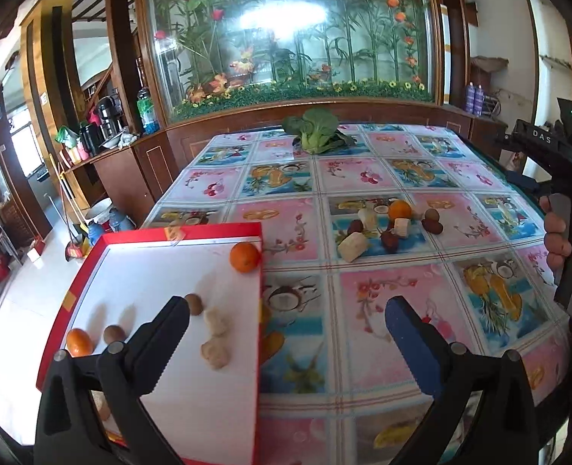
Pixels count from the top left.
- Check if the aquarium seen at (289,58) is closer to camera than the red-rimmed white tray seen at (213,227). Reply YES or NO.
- NO
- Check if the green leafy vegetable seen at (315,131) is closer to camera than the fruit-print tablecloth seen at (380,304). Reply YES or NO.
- NO
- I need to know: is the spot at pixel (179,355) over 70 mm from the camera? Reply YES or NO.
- YES
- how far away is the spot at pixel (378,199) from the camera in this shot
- 34.5 cm
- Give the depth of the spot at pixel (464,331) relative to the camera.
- 16.5 cm
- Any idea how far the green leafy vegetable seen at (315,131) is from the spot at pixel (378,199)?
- 22.4 cm
